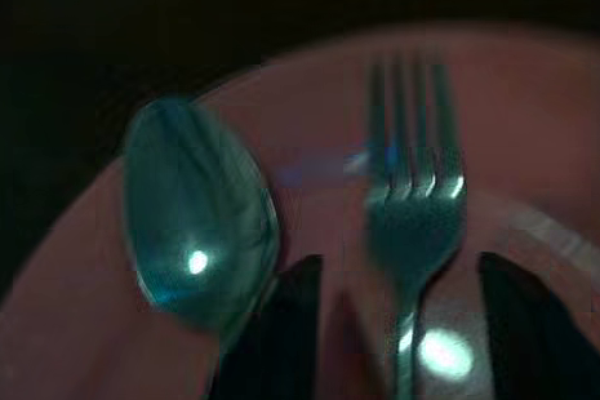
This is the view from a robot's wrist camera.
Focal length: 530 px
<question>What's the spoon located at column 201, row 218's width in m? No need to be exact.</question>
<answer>0.04</answer>
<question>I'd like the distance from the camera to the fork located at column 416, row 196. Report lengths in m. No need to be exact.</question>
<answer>0.12</answer>
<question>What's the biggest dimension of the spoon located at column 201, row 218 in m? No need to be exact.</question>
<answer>0.06</answer>
